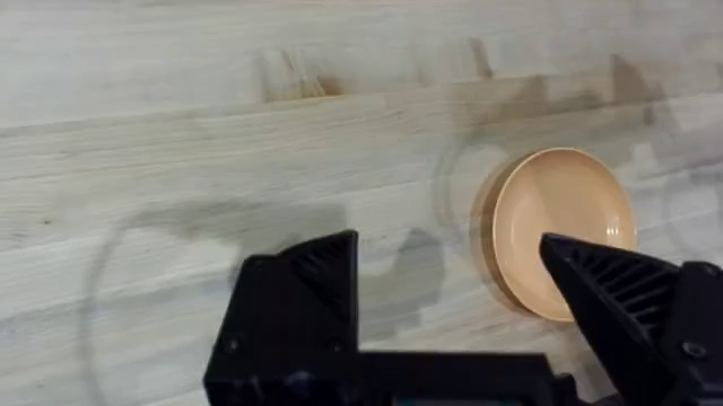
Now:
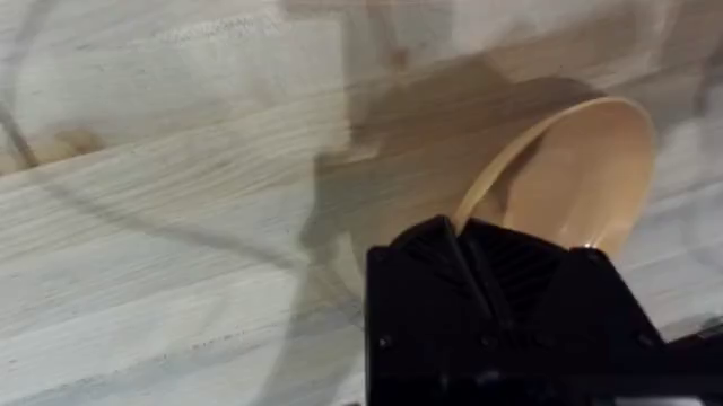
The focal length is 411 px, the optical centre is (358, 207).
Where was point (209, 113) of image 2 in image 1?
[396, 83]
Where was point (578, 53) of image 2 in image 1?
[578, 83]
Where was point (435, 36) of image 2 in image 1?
[507, 63]
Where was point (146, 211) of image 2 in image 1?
[353, 134]
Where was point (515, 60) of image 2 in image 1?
[547, 81]
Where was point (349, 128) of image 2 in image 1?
[465, 103]
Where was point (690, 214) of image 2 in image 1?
[660, 193]
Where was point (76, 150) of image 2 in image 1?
[325, 92]
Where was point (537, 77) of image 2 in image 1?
[559, 92]
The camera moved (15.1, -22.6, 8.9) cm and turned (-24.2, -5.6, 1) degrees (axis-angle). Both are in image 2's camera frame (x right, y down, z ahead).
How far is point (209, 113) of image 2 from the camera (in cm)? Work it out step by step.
Match in image 1: (396, 83)
Lens distortion: small
Corrected for the turn = (396, 83) rotated by (24.2, 5.6, -1) degrees = (449, -156)
Disparity in y = -156 - 113 = -269 px
Pixels from centre = -156 - 207 = -363 px
Depth = (focal length * move down - pixels from centre * move ahead) / disparity = (411 * (-22.6) - (-363) * 8.9) / (-269) = (-9288.6 - (-3230.7)) / (-269) = -6057.9 / (-269) = 22.5 cm
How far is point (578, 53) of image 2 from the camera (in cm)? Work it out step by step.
Match in image 1: (578, 83)
Lens distortion: small
Corrected for the turn = (578, 83) rotated by (24.2, 5.6, -1) degrees = (702, -177)
Disparity in y = -177 - 53 = -230 px
Pixels from centre = -177 - 207 = -384 px
Depth = (focal length * move down - pixels from centre * move ahead) / disparity = (411 * (-22.6) - (-384) * 8.9) / (-230) = (-9288.6 - (-3417.6)) / (-230) = -5871 / (-230) = 25.5 cm
